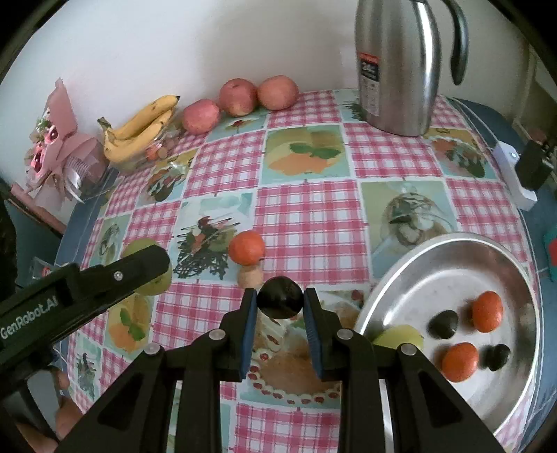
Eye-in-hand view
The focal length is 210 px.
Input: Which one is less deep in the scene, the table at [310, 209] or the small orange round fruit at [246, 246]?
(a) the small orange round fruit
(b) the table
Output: a
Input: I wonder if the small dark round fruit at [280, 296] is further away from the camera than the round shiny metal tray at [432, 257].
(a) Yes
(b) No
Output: b
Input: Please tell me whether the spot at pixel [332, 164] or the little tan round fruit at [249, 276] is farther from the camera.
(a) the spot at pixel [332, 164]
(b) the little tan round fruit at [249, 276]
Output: a
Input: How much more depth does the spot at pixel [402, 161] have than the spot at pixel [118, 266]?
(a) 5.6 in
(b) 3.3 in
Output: a
